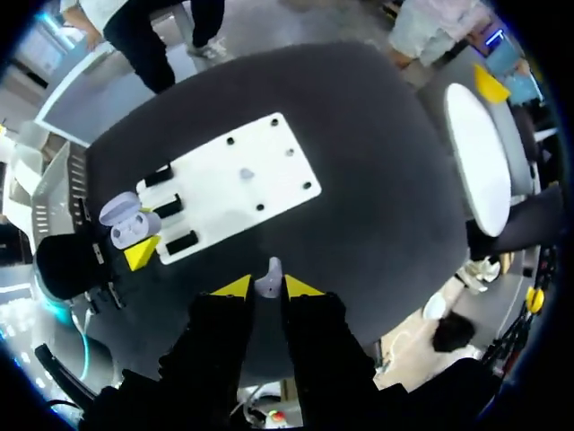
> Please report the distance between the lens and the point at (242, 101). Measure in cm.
Looks like 30.8 cm.
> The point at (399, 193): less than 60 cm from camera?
yes
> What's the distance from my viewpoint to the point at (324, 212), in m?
About 0.299 m.
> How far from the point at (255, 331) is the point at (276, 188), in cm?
About 24.9 cm.
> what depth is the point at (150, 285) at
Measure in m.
Close to 0.280 m.
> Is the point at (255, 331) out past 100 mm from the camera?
yes
